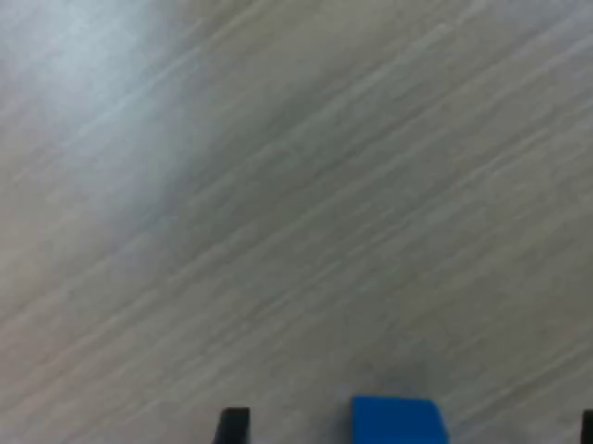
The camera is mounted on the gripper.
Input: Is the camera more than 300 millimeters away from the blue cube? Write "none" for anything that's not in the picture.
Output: no
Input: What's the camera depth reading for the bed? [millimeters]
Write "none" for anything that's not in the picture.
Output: none
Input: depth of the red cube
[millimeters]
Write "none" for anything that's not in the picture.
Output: none
